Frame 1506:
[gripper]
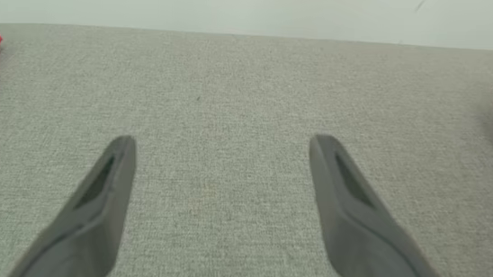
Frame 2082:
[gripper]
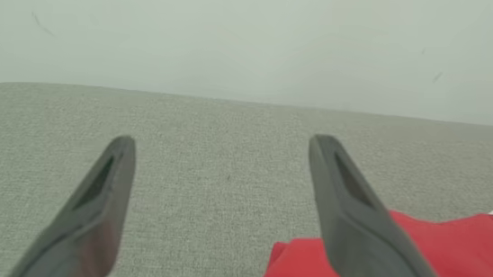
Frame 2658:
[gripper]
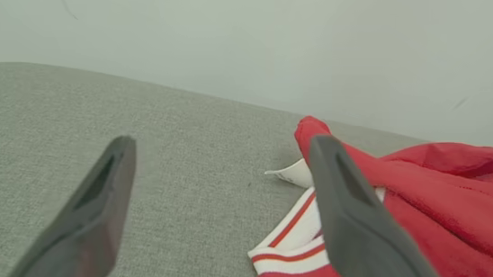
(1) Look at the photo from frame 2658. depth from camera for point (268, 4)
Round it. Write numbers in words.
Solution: Twenty-two inches.
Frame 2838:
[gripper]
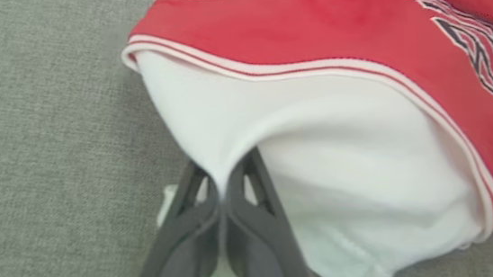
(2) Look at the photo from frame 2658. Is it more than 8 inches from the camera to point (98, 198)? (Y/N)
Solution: N.
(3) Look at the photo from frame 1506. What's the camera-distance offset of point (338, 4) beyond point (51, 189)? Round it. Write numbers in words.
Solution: Fifteen inches.
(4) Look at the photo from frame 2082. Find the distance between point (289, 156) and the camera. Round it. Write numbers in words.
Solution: Fourteen inches.
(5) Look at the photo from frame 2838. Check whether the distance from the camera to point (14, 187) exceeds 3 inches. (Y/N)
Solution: Y.
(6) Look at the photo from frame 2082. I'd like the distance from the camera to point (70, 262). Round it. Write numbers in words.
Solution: Three inches.
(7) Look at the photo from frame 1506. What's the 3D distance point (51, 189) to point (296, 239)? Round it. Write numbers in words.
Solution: Five inches.
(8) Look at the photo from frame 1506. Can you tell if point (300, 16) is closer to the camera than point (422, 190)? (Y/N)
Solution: N.
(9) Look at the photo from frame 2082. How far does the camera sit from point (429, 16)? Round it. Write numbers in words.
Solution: Twenty-three inches.
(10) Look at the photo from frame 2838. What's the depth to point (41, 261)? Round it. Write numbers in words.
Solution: Five inches.
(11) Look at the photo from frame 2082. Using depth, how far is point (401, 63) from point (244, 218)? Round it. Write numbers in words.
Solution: Seventeen inches.
